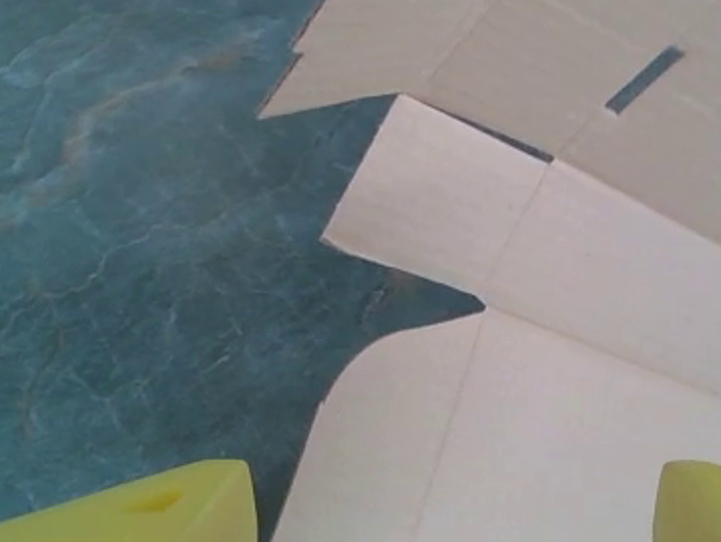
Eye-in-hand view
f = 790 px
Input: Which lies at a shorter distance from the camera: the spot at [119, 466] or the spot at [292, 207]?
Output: spot at [119, 466]
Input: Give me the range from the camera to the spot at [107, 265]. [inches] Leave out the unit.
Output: 9.5
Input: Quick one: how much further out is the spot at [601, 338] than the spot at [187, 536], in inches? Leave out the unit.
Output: 5.2
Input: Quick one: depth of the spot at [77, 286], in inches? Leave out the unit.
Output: 9.3
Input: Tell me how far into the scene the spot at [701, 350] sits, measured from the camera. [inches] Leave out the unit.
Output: 8.7
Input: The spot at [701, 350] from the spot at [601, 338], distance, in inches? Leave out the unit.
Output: 1.4
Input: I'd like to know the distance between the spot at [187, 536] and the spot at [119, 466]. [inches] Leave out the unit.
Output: 6.1
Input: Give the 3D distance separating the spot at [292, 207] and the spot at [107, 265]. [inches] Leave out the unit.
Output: 2.5
